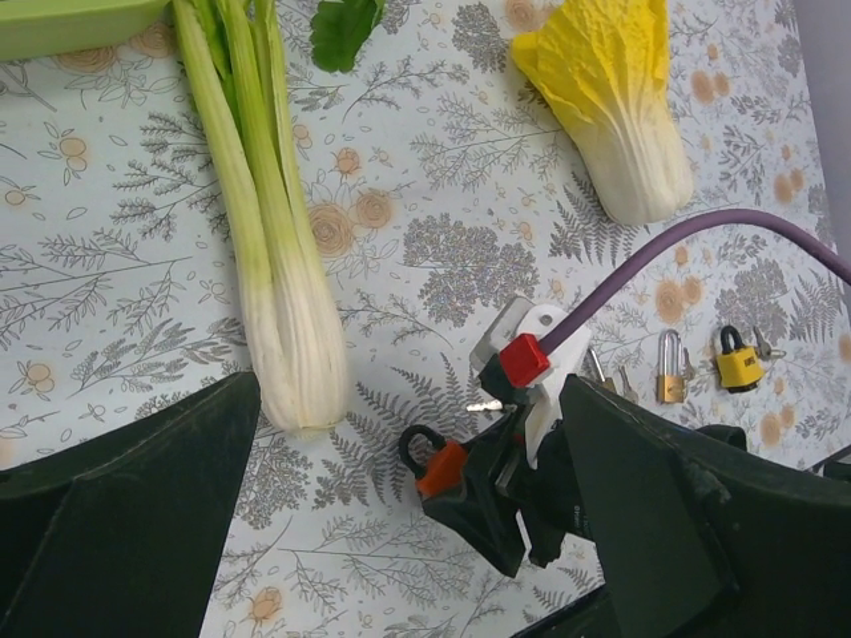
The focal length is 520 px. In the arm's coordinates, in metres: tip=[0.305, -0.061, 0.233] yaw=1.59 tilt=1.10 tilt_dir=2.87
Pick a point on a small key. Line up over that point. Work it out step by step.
Small key: pixel (595, 366)
Where the gripper would land: (267, 392)
Error right in the picture ~ 0.301 m
Error up in the picture ~ 0.026 m
Picture right, in the arm's axes = (cos(yaw), sin(yaw)) = (cos(1.59), sin(1.59)) = (-0.019, 1.000)
Picture up, in the arm's axes = (-sin(yaw), cos(yaw)) = (-1.000, -0.019)
Move = error right * picture right + error up * picture up = 0.301 * (-0.019, 1.000) + 0.026 * (-1.000, -0.019) = (-0.032, 0.301) m
Goal = tip + move = (0.305, -0.061) + (-0.032, 0.301) = (0.273, 0.240) m
Length of the move = sqrt((-0.032)**2 + 0.301**2) = 0.303 m
Lined up to begin with (within 0.02 m)? 0.303 >= 0.02, so no
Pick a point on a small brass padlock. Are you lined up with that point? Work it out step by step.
Small brass padlock: pixel (672, 382)
Where the gripper would land: (267, 392)
Error right in the picture ~ 0.401 m
Error up in the picture ~ 0.012 m
Picture right, in the arm's axes = (cos(yaw), sin(yaw)) = (cos(1.59), sin(1.59)) = (-0.019, 1.000)
Picture up, in the arm's axes = (-sin(yaw), cos(yaw)) = (-1.000, -0.019)
Move = error right * picture right + error up * picture up = 0.401 * (-0.019, 1.000) + 0.012 * (-1.000, -0.019) = (-0.020, 0.401) m
Goal = tip + move = (0.305, -0.061) + (-0.020, 0.401) = (0.285, 0.340) m
Length of the move = sqrt((-0.020)**2 + 0.401**2) = 0.401 m
Lined up (within 0.02 m)? 0.401 >= 0.02, so no
